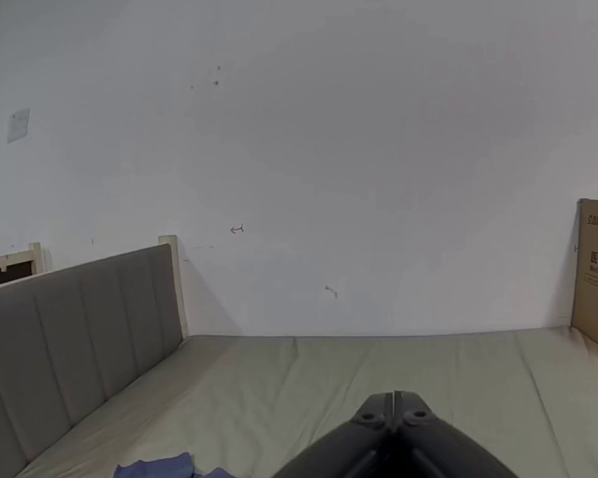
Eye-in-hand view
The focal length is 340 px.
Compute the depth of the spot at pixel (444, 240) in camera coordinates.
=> 109 cm.
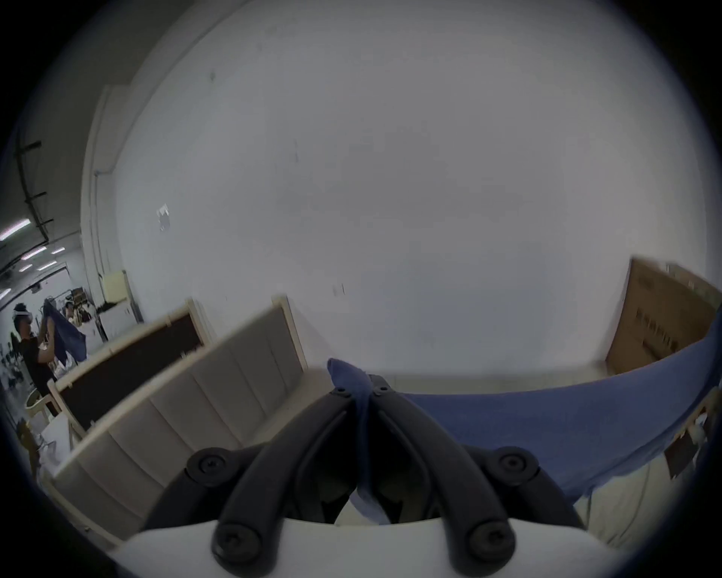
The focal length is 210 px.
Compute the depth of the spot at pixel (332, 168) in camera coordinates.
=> 68 cm.
